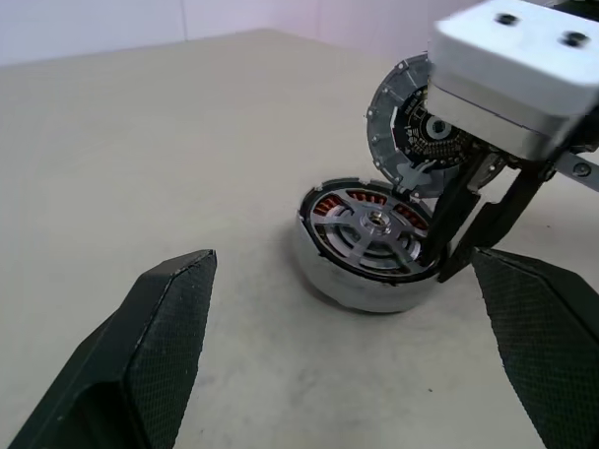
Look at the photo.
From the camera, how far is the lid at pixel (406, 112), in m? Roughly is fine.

0.18 metres.

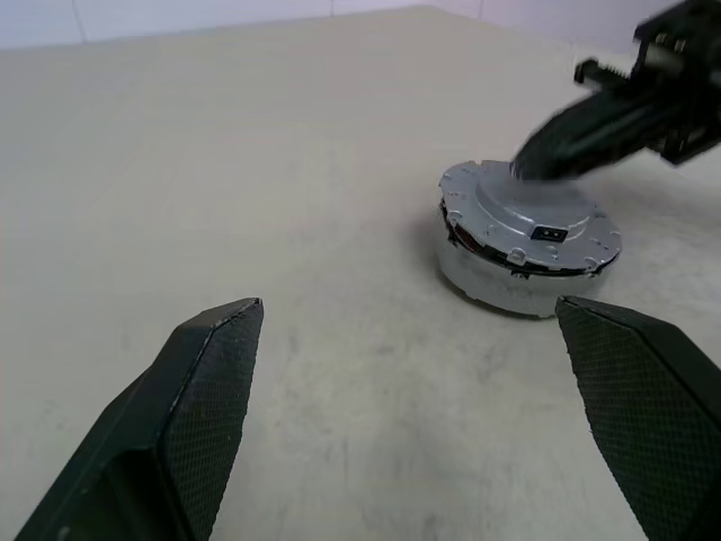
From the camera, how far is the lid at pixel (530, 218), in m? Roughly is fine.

0.19 metres.

